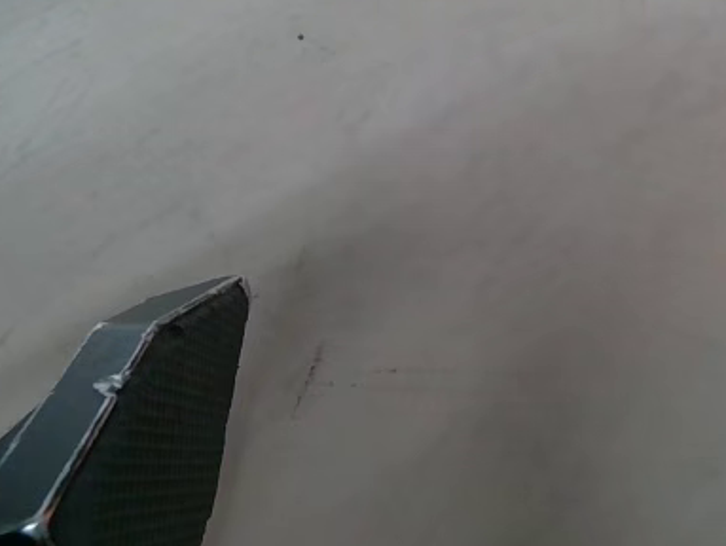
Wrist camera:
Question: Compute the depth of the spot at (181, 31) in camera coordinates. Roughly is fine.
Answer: 172 mm

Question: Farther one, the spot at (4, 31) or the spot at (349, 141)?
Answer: the spot at (4, 31)

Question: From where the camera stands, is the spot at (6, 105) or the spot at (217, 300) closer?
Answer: the spot at (217, 300)

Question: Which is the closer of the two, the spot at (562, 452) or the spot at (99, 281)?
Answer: the spot at (562, 452)

